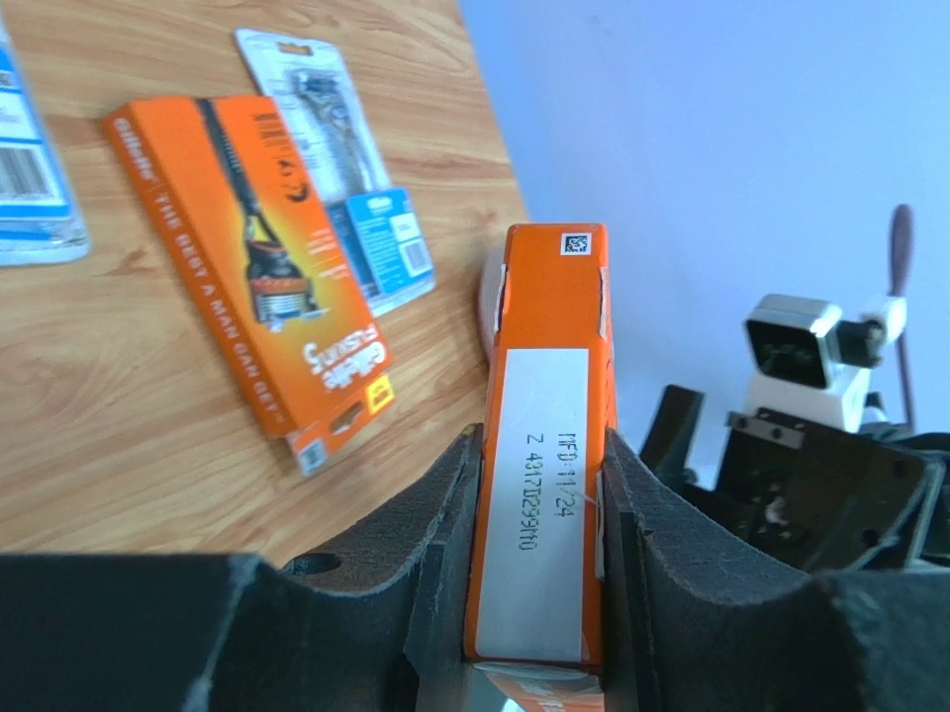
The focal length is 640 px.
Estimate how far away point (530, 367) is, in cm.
13.3
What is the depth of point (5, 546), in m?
0.23
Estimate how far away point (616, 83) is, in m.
0.73
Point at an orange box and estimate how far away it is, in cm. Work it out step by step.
Position in the image: (206, 151)
Endpoints: (178, 96), (353, 433)
Apparent size = sqrt((353 - 178)^2 + (433 - 96)^2) = 380 px
Physical size: about 20.0 cm
Depth = focal length * physical size / apparent size = 640 * 20.0 / 380 = 33.7 cm
